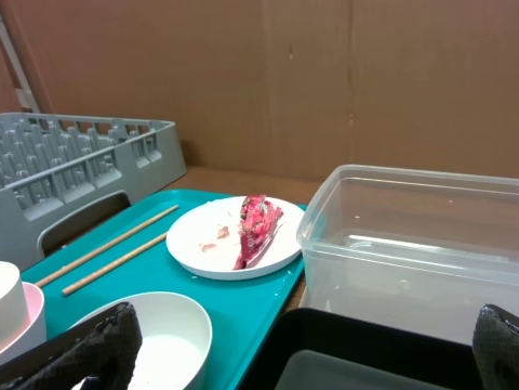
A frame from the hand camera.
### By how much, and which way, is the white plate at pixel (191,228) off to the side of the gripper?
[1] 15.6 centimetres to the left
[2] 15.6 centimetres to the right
[1] 15.6 centimetres to the left

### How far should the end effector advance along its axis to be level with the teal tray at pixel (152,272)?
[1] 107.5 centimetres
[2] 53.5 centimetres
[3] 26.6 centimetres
[3] 26.6 centimetres

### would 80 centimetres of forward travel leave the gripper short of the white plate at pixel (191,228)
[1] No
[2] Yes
[1] No

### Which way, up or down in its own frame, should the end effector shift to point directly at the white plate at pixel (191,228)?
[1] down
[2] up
[1] down

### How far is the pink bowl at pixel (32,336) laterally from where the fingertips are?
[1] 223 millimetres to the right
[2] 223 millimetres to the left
[2] 223 millimetres to the left

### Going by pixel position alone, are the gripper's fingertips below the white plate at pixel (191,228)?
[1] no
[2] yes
[2] yes

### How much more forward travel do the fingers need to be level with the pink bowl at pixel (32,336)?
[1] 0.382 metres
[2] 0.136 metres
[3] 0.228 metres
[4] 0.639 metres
[2] 0.136 metres

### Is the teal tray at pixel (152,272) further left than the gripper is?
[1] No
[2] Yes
[2] Yes

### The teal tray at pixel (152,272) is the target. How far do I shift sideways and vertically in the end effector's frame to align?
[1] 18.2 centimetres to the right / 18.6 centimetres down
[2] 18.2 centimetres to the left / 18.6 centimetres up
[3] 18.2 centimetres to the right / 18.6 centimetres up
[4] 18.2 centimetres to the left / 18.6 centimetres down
[4] 18.2 centimetres to the left / 18.6 centimetres down

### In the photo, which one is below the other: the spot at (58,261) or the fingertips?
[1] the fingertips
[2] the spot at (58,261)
[1] the fingertips

